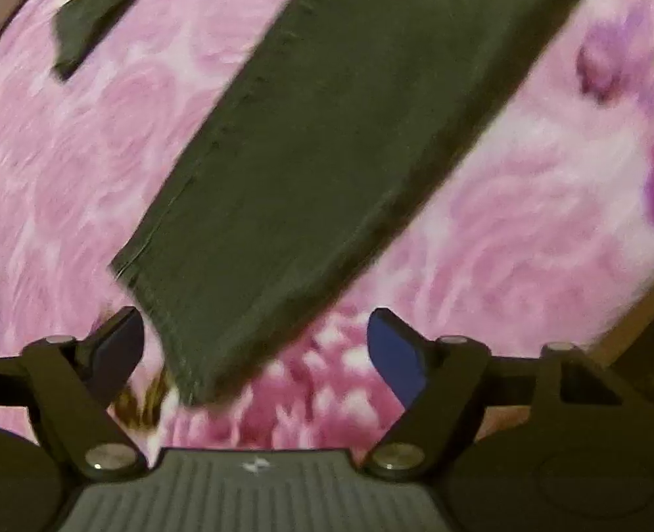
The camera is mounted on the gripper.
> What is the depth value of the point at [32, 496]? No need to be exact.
2 inches
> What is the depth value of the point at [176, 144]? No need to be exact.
14 inches
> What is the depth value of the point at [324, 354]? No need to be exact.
10 inches
